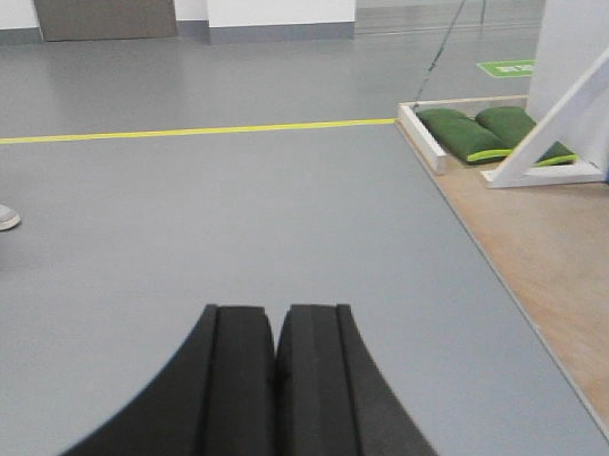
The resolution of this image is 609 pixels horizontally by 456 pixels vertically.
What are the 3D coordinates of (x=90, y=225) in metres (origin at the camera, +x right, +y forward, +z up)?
(-0.694, 1.801, 0.009)

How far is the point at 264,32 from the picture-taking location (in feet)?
11.802

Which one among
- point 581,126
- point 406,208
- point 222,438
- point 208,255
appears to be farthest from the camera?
point 581,126

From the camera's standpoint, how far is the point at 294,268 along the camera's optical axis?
1.597 meters

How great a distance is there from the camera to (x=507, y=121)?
2.222m

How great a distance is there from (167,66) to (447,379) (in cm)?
259.9

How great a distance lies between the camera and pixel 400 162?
214.5 centimetres

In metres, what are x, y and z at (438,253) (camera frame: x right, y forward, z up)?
(0.385, 1.657, -0.073)

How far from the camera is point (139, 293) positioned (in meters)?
1.513

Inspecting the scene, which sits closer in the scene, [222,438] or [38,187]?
[222,438]

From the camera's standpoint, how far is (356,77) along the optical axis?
9.825ft

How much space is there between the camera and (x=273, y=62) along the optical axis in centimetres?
323.7

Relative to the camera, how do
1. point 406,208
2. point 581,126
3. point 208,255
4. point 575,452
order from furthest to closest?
point 581,126
point 406,208
point 208,255
point 575,452

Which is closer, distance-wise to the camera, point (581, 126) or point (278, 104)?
point (581, 126)

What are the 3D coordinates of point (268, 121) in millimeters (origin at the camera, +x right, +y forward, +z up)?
(-161, 2503, 478)

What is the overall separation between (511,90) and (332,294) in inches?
72.79

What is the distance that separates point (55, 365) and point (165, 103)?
5.601 feet

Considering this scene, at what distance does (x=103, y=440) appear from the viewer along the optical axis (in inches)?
3.69

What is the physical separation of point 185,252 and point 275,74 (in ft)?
5.565

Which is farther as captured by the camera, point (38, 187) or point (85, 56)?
point (85, 56)

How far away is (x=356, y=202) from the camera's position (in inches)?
74.85

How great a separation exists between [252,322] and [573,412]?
1215mm

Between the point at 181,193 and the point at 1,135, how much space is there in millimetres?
1047
